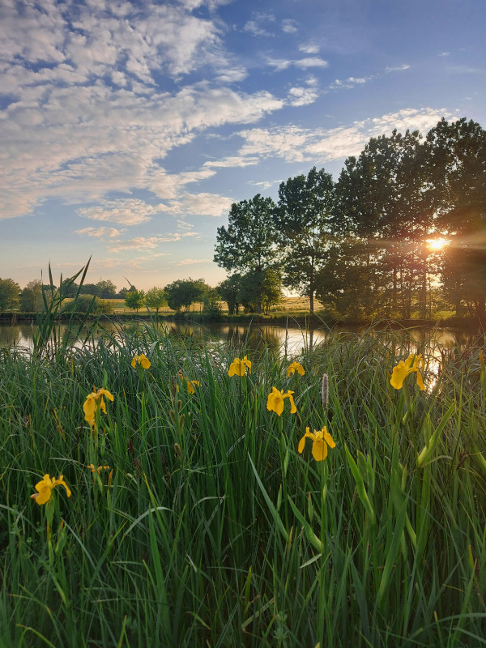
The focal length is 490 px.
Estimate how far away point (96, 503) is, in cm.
121.2
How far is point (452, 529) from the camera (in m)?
1.141
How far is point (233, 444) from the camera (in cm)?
137.5
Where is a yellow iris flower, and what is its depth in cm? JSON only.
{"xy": [49, 488], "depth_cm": 99.5}
